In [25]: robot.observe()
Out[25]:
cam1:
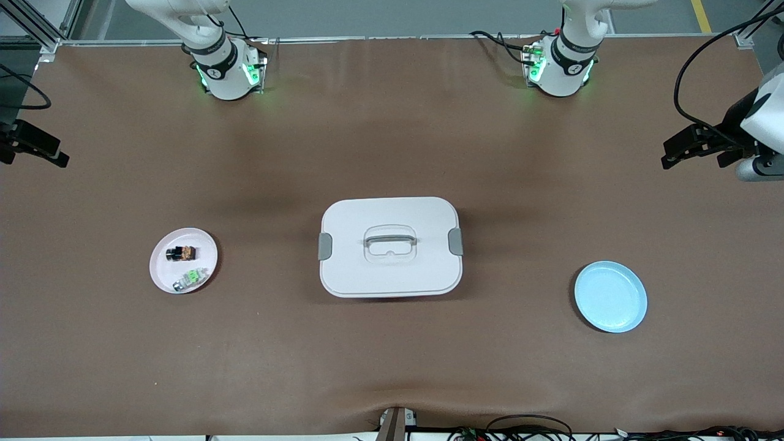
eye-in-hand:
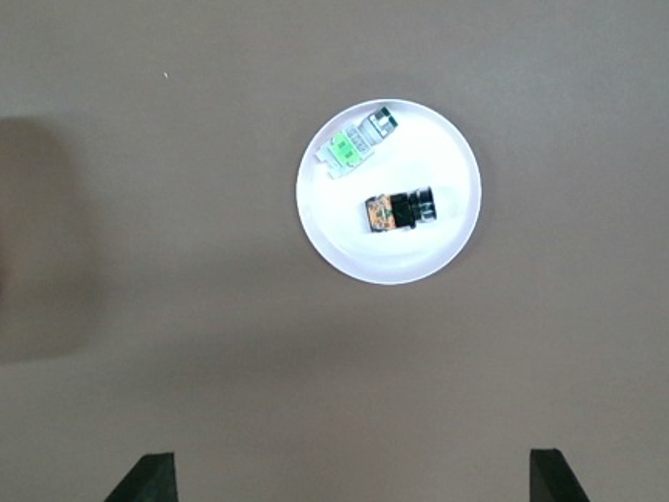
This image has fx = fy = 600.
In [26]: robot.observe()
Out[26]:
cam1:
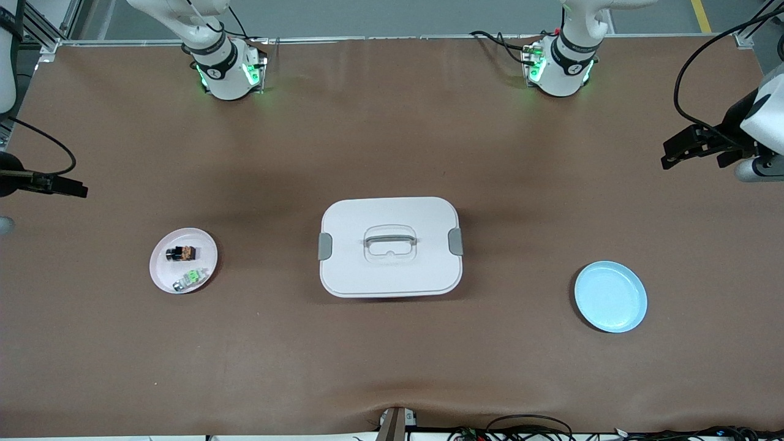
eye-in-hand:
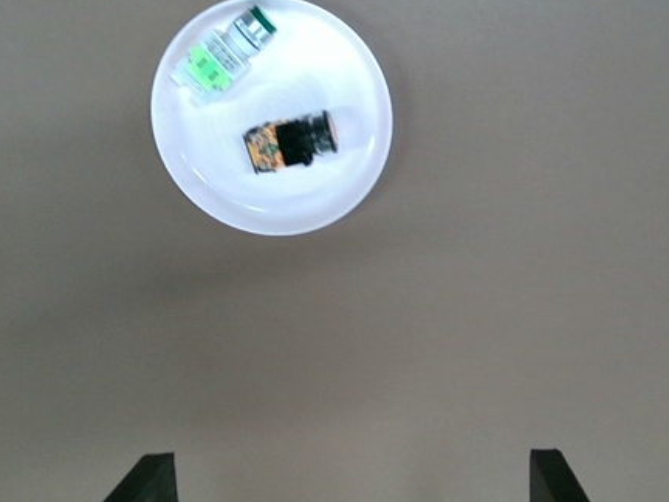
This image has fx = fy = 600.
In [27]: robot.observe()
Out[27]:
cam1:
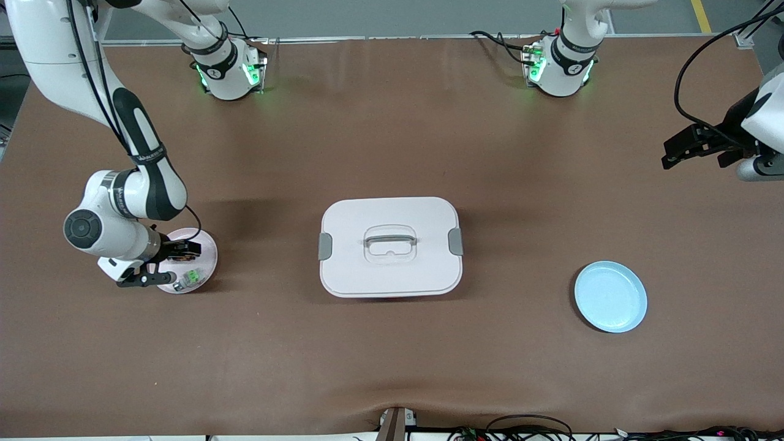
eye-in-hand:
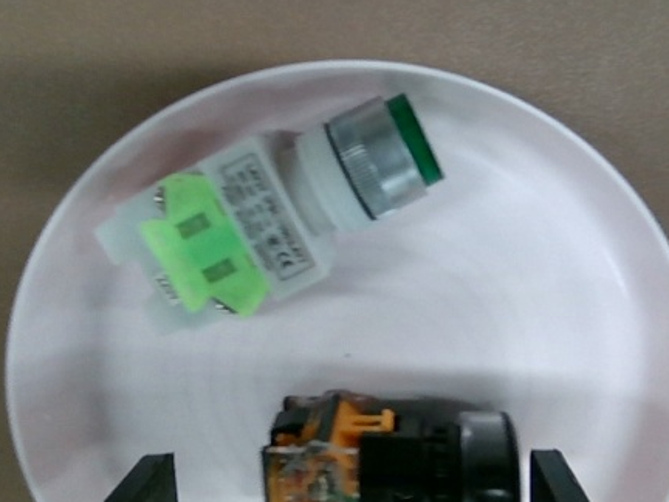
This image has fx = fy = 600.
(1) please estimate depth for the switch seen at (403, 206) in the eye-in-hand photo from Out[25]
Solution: Close to 59.6 cm.
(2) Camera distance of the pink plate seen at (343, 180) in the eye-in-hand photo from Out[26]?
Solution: It's 49.6 cm away.
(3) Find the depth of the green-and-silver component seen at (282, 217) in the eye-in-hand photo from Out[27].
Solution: 13.8 cm or so.
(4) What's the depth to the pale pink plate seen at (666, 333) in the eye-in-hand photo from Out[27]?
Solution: Its depth is about 15.6 cm.
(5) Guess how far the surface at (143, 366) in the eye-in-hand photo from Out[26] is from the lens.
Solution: Looks like 56.7 cm.
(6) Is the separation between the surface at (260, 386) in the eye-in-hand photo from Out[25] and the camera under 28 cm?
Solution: nope
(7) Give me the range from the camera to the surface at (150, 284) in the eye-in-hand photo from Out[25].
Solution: Somewhere near 65.7 cm.
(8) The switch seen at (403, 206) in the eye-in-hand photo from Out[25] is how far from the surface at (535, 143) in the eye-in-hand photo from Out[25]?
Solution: That's roughly 14.8 cm.
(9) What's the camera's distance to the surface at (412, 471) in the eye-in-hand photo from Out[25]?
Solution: It's about 65.4 cm away.
